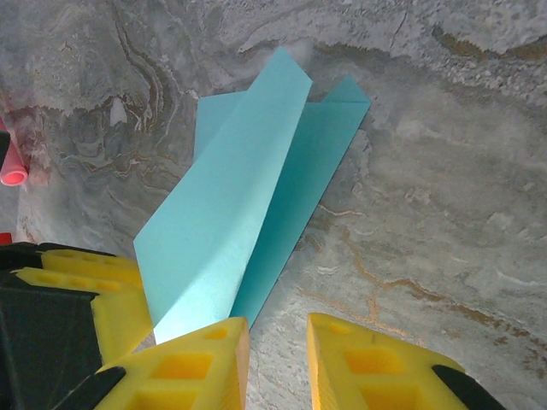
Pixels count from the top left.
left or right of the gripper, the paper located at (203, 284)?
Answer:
Left
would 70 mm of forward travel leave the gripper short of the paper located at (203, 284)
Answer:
Nope
